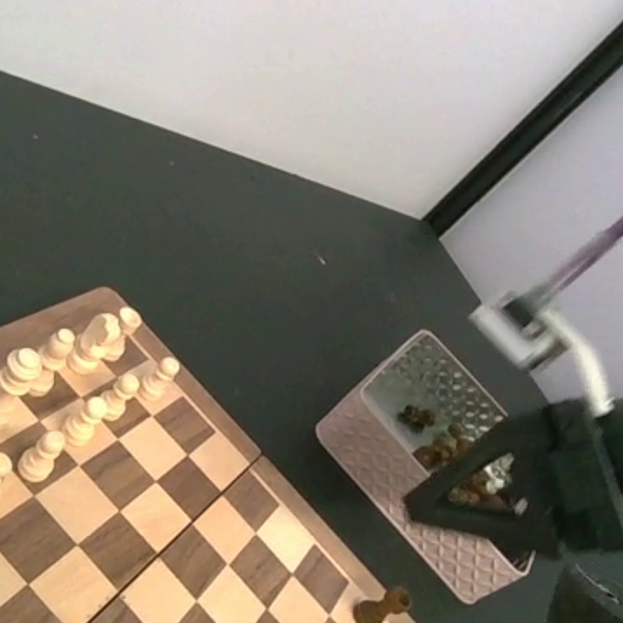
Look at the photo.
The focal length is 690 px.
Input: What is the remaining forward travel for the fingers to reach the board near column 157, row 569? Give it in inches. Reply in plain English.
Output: Measured along the approach axis, the fingertips are short of the board near column 157, row 569 by 7.1 in.
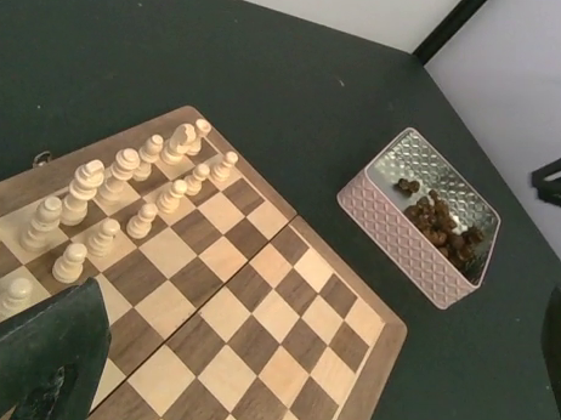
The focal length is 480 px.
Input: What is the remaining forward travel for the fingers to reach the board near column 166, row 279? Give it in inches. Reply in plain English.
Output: Measured along the approach axis, the fingertips are short of the board near column 166, row 279 by 6.9 in.
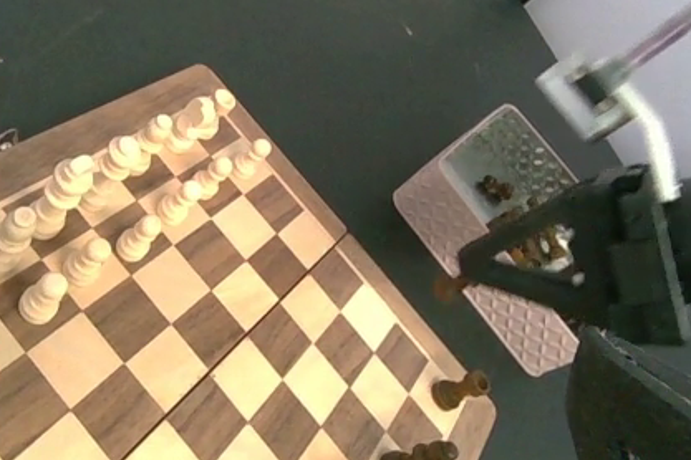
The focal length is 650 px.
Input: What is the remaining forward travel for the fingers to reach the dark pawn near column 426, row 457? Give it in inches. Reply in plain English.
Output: Measured along the approach axis, the fingertips are short of the dark pawn near column 426, row 457 by 5.6 in.
